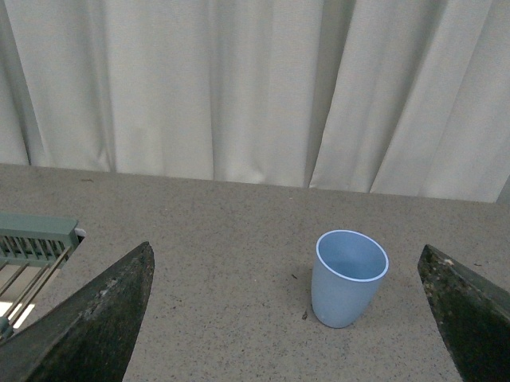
[request] Is moving up or moving down in the wrist cam view what aims the gripper at the blue cup at (351, 264)?
Options: up | down
[reply] down
[request] How much lateral travel brings the tool tip in line with the blue cup at (351, 264)?
Options: 11.2 centimetres right | 11.2 centimetres left
[reply] 11.2 centimetres right
[request] how far ahead of the gripper tips is the blue cup at (351, 264) along its axis
Options: 10.6 centimetres | 15.4 centimetres | 32.4 centimetres | 22.3 centimetres
[reply] 22.3 centimetres
